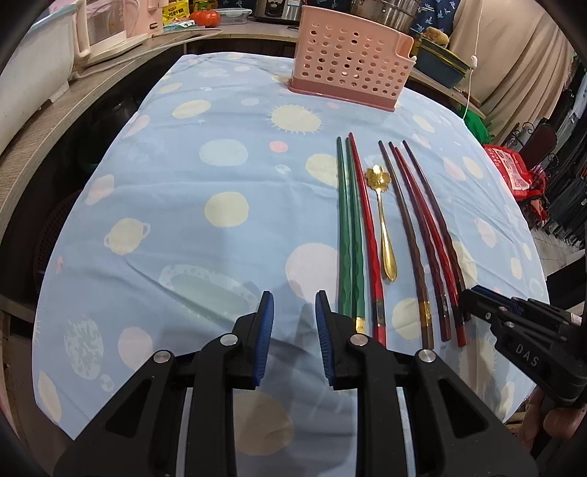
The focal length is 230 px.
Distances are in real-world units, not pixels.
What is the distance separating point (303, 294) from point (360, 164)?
0.148 meters

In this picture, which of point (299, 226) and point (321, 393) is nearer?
point (321, 393)

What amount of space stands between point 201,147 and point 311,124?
13.2 cm

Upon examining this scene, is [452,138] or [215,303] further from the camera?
[452,138]

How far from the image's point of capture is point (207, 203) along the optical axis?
0.171 metres

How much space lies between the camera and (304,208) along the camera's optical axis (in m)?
0.183

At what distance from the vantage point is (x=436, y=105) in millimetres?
427

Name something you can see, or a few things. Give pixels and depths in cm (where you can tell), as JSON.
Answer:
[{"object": "pink perforated holder", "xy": [349, 69], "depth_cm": 25.8}, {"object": "counter", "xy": [40, 128]}, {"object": "gold flower spoon", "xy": [383, 219], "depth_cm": 19.1}]

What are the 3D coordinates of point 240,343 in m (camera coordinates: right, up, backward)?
(-0.020, -0.039, -0.075)

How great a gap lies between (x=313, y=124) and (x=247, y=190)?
134mm

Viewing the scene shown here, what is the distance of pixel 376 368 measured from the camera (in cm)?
6.1

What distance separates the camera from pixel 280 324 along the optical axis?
135 millimetres

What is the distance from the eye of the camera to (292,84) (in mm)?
293

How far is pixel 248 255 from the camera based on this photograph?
15.5 cm

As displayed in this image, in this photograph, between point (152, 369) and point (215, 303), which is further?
point (215, 303)

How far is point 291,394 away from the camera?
0.113 m

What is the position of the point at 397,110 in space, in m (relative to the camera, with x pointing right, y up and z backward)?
(0.186, 0.227, -0.327)

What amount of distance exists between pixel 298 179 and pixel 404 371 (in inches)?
6.77
